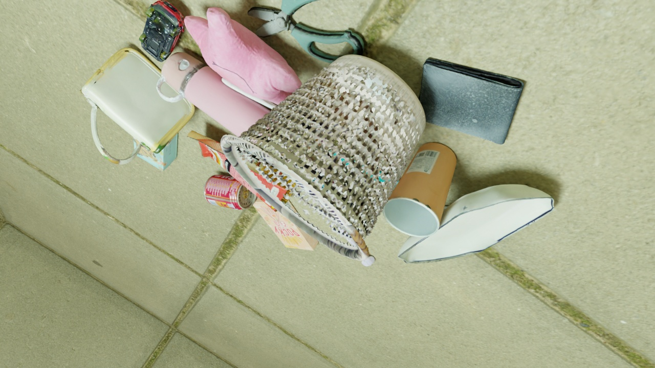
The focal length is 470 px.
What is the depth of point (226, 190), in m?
0.952
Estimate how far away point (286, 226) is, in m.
1.006
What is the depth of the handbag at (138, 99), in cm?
81.8
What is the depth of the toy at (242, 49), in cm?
67.0
